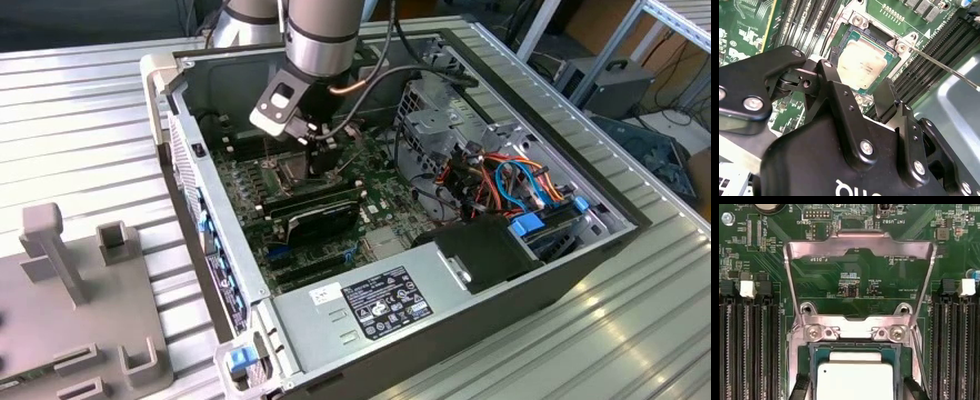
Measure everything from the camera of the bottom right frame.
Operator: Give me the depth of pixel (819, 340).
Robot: Close to 168mm.
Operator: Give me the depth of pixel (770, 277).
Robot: Close to 170mm.
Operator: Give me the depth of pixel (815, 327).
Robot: Close to 165mm.
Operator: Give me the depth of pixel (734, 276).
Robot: Close to 169mm.
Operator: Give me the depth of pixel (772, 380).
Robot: Close to 172mm.
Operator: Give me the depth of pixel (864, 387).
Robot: Close to 166mm.
